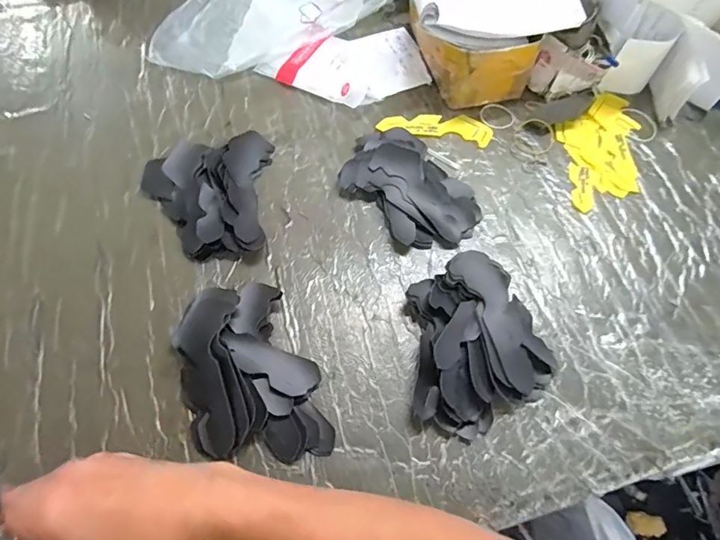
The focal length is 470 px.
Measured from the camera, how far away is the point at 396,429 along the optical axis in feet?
1.440

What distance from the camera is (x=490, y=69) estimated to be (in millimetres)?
582

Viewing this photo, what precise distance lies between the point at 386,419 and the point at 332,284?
153mm

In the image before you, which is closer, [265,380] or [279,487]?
[279,487]

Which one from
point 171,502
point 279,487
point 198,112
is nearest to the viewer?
point 171,502

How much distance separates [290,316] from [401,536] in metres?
0.265

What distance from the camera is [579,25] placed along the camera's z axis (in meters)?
0.568

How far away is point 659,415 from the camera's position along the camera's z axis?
44.5 centimetres

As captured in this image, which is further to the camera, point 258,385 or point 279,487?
point 258,385

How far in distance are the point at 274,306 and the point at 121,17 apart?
0.525m

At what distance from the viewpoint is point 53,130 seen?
597mm

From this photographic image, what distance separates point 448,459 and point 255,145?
416 mm

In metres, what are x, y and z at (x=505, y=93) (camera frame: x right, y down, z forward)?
(0.195, -0.236, 0.628)

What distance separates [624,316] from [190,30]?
685 millimetres

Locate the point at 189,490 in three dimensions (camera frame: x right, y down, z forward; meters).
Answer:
(-0.096, 0.124, 0.265)

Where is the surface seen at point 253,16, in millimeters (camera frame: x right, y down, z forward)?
(-154, -367, 681)

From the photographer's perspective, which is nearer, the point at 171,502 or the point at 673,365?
the point at 171,502

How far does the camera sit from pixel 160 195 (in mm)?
558

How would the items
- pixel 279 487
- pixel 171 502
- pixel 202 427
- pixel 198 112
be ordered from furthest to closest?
pixel 198 112, pixel 202 427, pixel 279 487, pixel 171 502

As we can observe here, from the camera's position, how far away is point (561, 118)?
24.33 inches

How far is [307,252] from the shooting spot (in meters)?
0.530

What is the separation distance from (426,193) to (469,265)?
10.7 centimetres

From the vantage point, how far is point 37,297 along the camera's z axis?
1.591 feet
